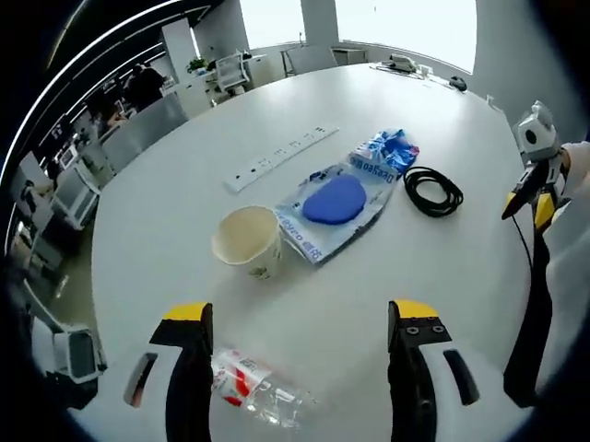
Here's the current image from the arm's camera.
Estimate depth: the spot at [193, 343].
2.5 inches.
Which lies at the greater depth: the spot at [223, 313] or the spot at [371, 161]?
The spot at [371, 161].
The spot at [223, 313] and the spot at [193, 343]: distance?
6.8 inches.
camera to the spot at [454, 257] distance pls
8.6 inches.
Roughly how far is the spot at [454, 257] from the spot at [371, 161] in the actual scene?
8.3 inches.
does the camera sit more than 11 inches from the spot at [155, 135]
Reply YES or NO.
YES.
